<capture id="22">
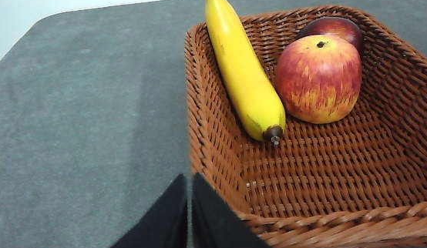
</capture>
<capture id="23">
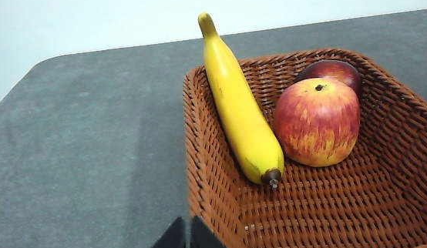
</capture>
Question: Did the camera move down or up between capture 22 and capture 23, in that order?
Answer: up

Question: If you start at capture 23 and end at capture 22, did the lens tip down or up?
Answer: down

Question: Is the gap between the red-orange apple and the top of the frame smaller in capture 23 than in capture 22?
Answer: no

